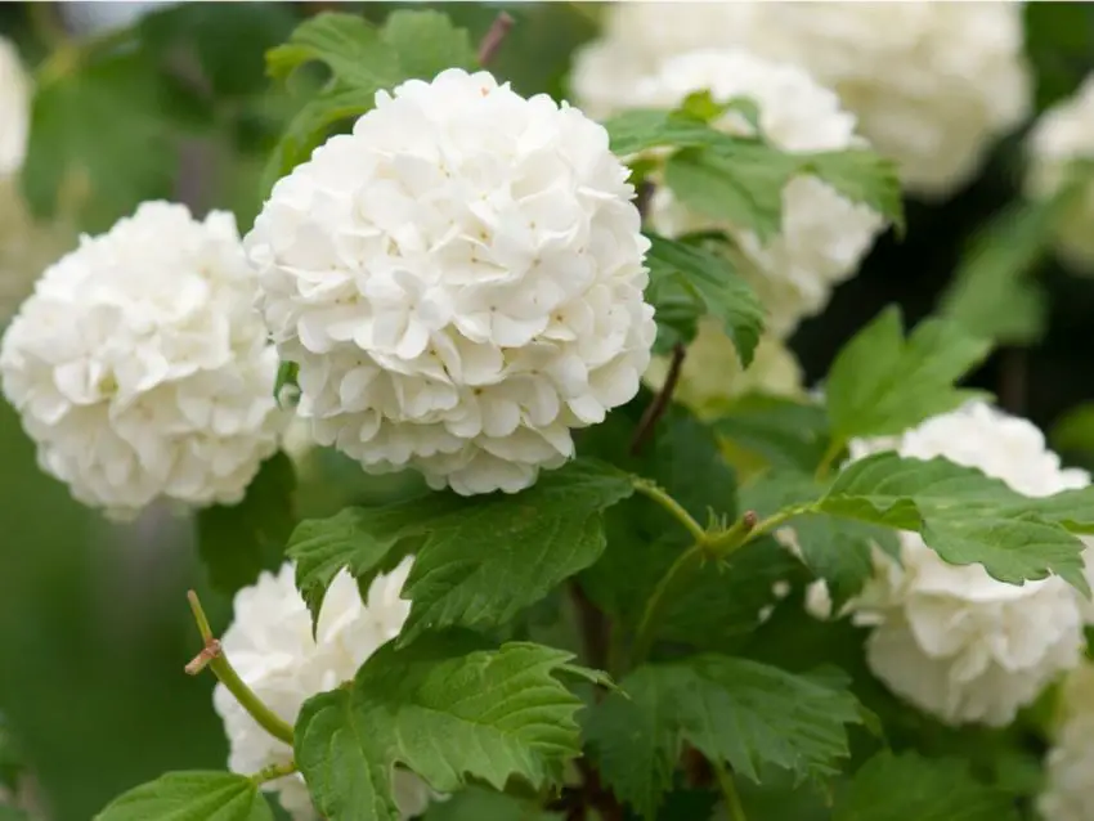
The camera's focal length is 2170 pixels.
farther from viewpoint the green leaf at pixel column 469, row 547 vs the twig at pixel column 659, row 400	the twig
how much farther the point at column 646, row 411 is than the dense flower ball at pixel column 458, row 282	9.3cm
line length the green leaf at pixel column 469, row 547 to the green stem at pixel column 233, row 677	4.7cm
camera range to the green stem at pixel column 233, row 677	37.7cm
